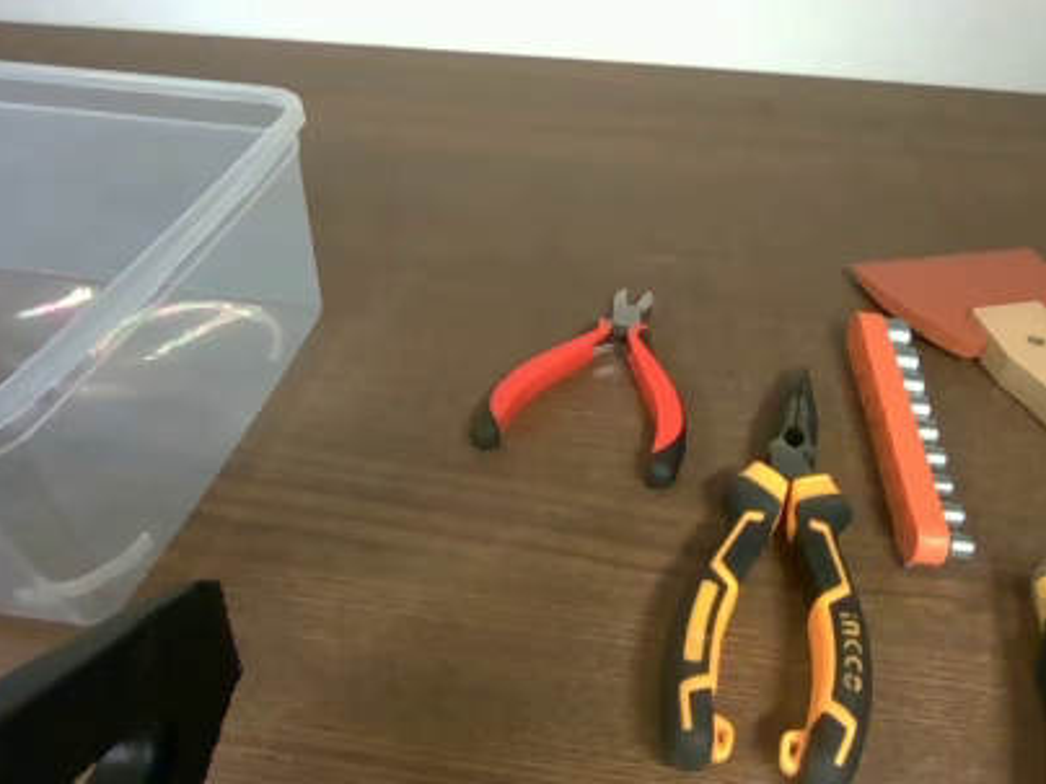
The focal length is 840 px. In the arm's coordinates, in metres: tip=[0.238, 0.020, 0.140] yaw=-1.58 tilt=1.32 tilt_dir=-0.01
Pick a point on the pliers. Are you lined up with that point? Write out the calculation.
Pliers: pixel (620, 329)
Going straight down, the gripper lands: below the picture
Offset right in the picture ~ 0.000 m
Offset up in the picture ~ 0.226 m
Picture right, in the arm's axes = (cos(yaw), sin(yaw)) = (cos(-1.58), sin(-1.58)) = (-0.009, -1.000)
Picture up, in the arm's axes = (-sin(yaw), cos(yaw)) = (1.000, -0.009)
Move = offset right * picture right + offset up * picture up = 0.000 * (-0.009, -1.000) + 0.226 * (1.000, -0.009) = (0.226, -0.002) m
Goal = tip + move = (0.238, 0.020) + (0.226, -0.002) = (0.464, 0.018) m
Distance to move = sqrt(0.226**2 + (-0.002)**2) = 0.226 m
Lined up (within 0.02 m)? 0.226 >= 0.02, so no
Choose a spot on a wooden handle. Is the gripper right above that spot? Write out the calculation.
Wooden handle: pixel (1034, 358)
Going straight down, the gripper lands: below the picture
Offset right in the picture ~ 0.168 m
Offset up in the picture ~ 0.206 m
Picture right, in the arm's axes = (cos(yaw), sin(yaw)) = (cos(-1.58), sin(-1.58)) = (-0.009, -1.000)
Picture up, in the arm's axes = (-sin(yaw), cos(yaw)) = (1.000, -0.009)
Move = offset right * picture right + offset up * picture up = 0.168 * (-0.009, -1.000) + 0.206 * (1.000, -0.009) = (0.204, -0.170) m
Goal = tip + move = (0.238, 0.020) + (0.204, -0.170) = (0.442, -0.150) m
Distance to move = sqrt(0.204**2 + (-0.170)**2) = 0.266 m
Lined up (within 0.02 m)? 0.266 >= 0.02, so no
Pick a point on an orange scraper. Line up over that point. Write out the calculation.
Orange scraper: pixel (982, 301)
Going straight down, the gripper lands: below the picture
Offset right in the picture ~ 0.163 m
Offset up in the picture ~ 0.250 m
Picture right, in the arm's axes = (cos(yaw), sin(yaw)) = (cos(-1.58), sin(-1.58)) = (-0.009, -1.000)
Picture up, in the arm's axes = (-sin(yaw), cos(yaw)) = (1.000, -0.009)
Move = offset right * picture right + offset up * picture up = 0.163 * (-0.009, -1.000) + 0.250 * (1.000, -0.009) = (0.249, -0.165) m
Goal = tip + move = (0.238, 0.020) + (0.249, -0.165) = (0.487, -0.145) m
Distance to move = sqrt(0.249**2 + (-0.165)**2) = 0.299 m
Lined up already (within 0.02 m)? 0.299 >= 0.02, so no
